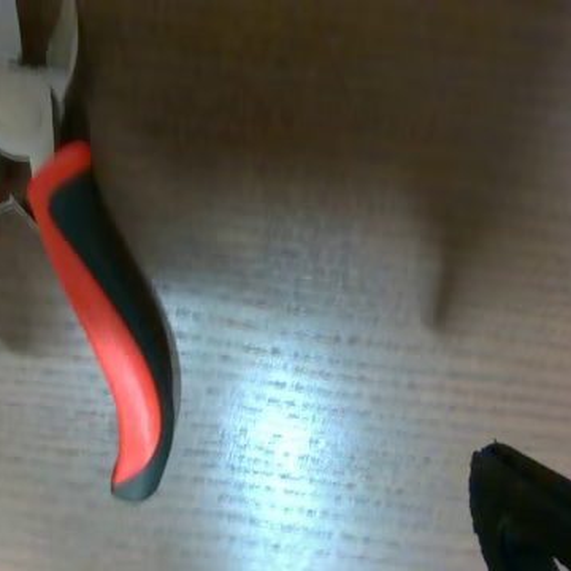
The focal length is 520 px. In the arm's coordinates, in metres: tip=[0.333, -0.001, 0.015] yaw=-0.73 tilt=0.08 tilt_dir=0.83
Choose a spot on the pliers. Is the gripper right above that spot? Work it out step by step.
Pliers: pixel (110, 292)
Where the gripper would land: (217, 388)
Offset right in the image ~ -0.021 m
Offset up in the image ~ 0.028 m
Image right, in the arm's axes = (cos(yaw), sin(yaw)) = (cos(-0.73), sin(-0.73)) = (0.745, -0.667)
Image up, in the arm's axes = (-sin(yaw), cos(yaw)) = (0.667, 0.745)
Move = offset right * image right + offset up * image up = -0.021 * (0.745, -0.667) + 0.028 * (0.667, 0.745) = (0.003, 0.035) m
New position = tip + move = (0.333, -0.001) + (0.003, 0.035) = (0.336, 0.034) m
Length of the move = sqrt(0.003**2 + 0.035**2) = 0.035 m
Lined up (within 0.02 m)? 0.035 >= 0.02, so no
